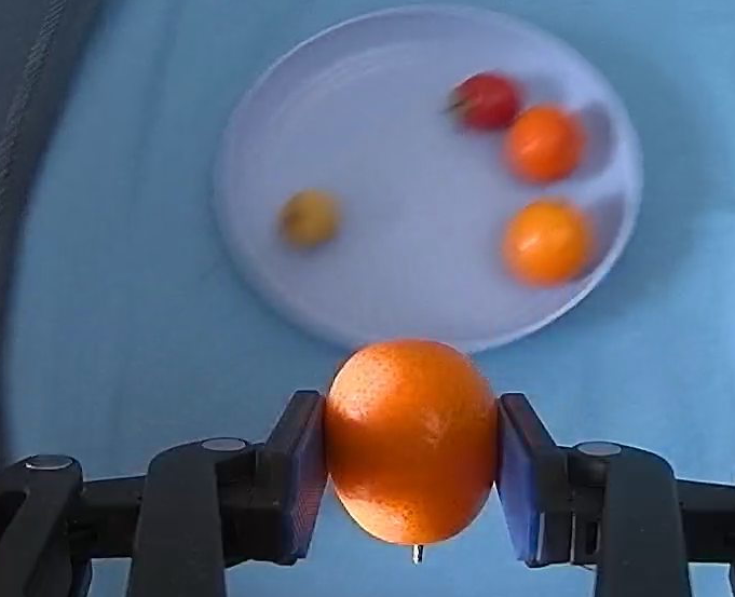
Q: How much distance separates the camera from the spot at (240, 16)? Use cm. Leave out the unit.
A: 44.8
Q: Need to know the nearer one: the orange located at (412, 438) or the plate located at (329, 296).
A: orange
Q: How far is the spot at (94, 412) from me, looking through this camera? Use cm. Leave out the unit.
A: 34.5
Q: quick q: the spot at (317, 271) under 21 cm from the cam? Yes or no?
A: No
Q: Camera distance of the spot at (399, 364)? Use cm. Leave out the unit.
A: 14.1
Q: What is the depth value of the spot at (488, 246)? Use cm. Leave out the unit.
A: 37.2
